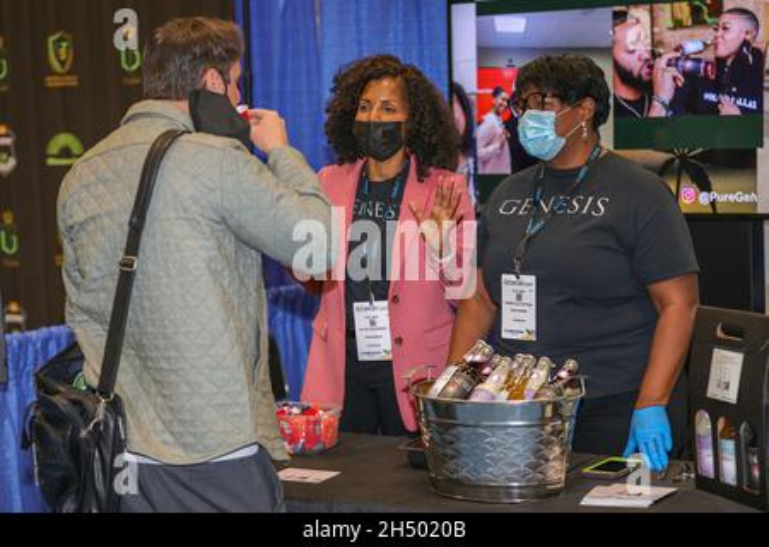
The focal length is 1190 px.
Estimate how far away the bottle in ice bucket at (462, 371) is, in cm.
227.7
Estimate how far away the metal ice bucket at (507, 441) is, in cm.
213.7
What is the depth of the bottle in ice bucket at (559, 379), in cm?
222.5
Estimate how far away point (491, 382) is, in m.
2.168
